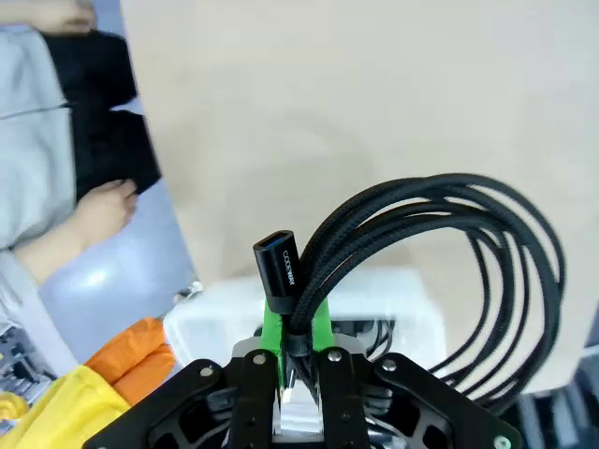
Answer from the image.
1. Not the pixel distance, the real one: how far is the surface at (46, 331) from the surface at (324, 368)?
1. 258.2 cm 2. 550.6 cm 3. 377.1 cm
3. 377.1 cm
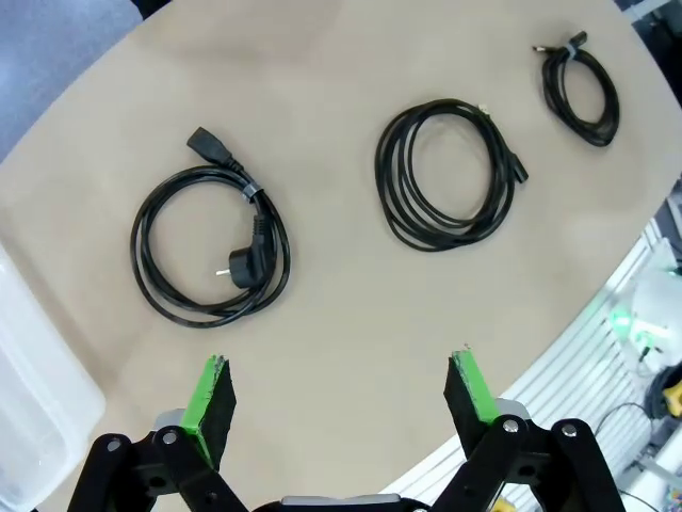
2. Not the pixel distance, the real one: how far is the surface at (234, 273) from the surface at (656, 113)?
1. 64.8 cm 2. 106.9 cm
1. 64.8 cm
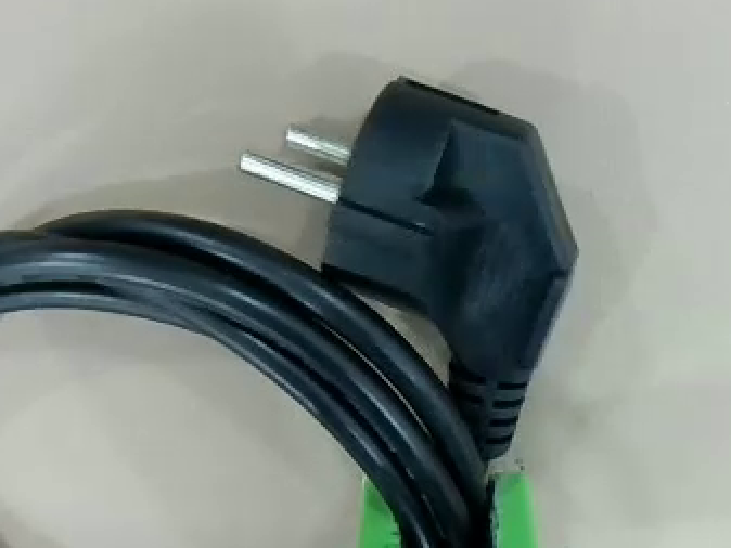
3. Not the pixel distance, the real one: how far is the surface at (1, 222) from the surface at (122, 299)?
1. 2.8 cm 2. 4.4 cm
2. 4.4 cm
